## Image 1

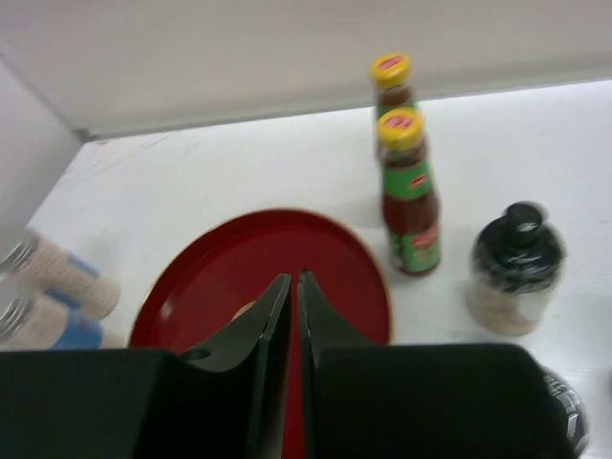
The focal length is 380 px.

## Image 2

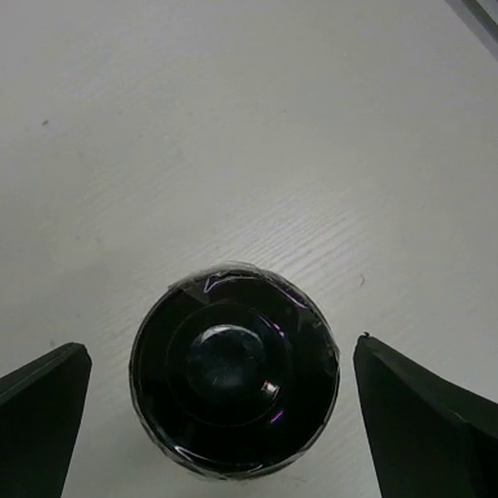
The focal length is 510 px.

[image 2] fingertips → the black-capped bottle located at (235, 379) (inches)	0.9
